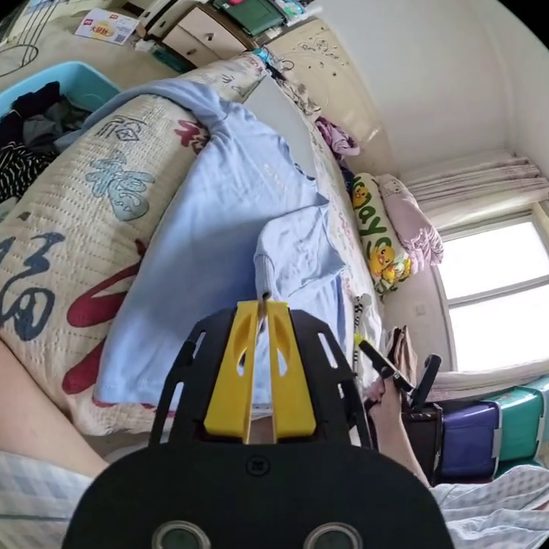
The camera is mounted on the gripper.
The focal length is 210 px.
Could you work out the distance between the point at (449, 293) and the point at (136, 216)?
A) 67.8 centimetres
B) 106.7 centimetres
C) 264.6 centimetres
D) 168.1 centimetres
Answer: C
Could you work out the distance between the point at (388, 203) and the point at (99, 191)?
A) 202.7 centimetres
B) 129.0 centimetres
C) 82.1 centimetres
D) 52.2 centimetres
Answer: A
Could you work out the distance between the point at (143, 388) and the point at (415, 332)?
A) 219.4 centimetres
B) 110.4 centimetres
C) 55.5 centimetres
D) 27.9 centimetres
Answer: A
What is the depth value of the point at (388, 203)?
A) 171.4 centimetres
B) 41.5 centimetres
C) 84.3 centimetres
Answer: A
